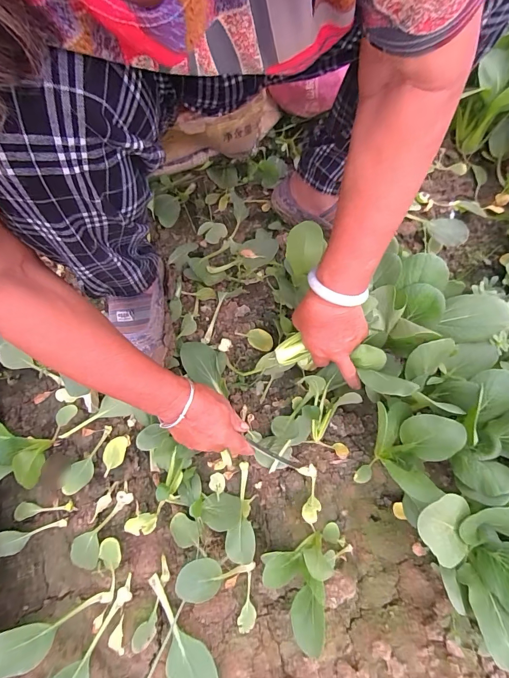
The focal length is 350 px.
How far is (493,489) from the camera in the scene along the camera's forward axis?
38.4 centimetres

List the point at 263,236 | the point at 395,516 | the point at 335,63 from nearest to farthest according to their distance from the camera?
the point at 335,63 < the point at 395,516 < the point at 263,236

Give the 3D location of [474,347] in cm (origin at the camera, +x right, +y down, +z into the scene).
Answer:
(30.0, 1.1, 47.2)

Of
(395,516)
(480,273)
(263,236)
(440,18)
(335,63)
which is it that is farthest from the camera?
(480,273)

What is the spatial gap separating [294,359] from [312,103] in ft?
1.695

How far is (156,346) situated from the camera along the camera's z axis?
52.2cm

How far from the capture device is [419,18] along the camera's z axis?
22.6 centimetres

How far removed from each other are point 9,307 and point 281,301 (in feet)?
1.285

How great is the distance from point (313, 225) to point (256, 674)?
585 millimetres

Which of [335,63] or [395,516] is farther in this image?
[395,516]

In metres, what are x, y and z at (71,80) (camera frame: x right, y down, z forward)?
(-0.102, -0.143, 0.192)

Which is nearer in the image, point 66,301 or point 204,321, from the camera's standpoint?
point 66,301

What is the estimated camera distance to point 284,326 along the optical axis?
1.644ft

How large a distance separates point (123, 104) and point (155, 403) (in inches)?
11.08

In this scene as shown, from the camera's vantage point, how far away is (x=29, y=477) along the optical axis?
1.405 feet

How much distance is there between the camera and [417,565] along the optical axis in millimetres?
479

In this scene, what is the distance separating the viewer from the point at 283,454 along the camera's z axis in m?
0.500

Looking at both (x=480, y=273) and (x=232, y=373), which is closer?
(x=232, y=373)

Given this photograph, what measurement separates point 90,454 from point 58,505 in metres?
0.074

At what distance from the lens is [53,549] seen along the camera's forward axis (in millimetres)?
469

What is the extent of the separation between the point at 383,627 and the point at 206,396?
15.42 inches

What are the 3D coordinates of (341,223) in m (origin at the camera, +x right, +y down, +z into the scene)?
(0.091, -0.121, 0.360)

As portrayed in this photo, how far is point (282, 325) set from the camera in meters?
0.503
